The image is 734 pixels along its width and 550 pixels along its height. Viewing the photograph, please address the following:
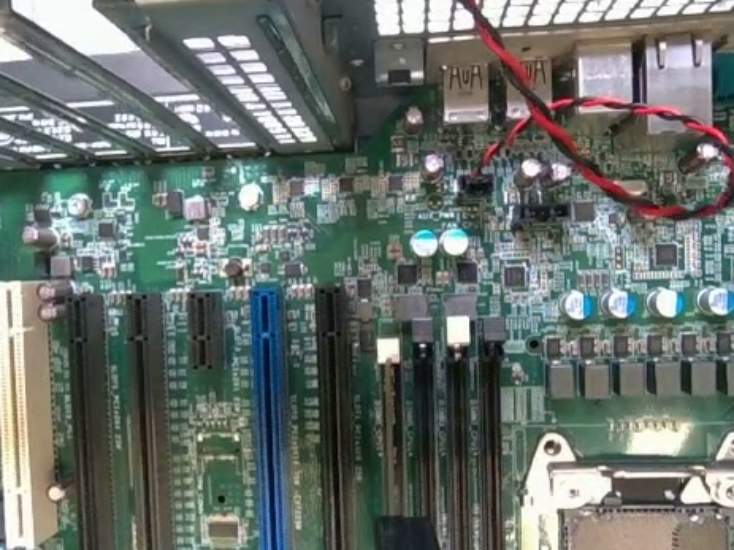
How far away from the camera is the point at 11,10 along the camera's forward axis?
0.321 ft

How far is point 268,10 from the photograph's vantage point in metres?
0.098

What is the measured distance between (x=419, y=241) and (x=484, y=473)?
0.075 metres

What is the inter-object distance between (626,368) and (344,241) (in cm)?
9.5

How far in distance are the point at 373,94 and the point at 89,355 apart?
0.124 meters

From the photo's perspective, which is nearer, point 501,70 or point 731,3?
point 731,3

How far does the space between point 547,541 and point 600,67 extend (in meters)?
0.142

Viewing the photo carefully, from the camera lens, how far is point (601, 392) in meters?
0.188

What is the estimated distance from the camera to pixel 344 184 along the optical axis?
202mm

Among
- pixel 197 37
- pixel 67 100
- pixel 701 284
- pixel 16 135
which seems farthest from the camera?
pixel 701 284

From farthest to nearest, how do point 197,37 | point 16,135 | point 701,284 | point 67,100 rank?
point 701,284
point 16,135
point 67,100
point 197,37

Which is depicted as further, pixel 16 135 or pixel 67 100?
pixel 16 135

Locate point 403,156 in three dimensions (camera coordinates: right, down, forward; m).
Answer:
(0.012, -0.038, 0.201)

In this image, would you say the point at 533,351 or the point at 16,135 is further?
the point at 533,351

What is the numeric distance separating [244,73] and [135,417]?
0.121 meters

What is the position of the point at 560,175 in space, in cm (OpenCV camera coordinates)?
(5.6, -2.9, 18.4)

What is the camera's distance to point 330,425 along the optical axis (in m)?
0.192

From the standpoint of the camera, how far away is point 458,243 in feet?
0.625

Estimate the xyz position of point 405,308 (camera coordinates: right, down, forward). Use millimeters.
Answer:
(12, 10, 195)

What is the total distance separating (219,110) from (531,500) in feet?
0.480

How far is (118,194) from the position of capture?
20.7 cm

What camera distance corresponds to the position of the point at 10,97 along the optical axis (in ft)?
0.455

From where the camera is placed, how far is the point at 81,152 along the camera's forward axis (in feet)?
0.646
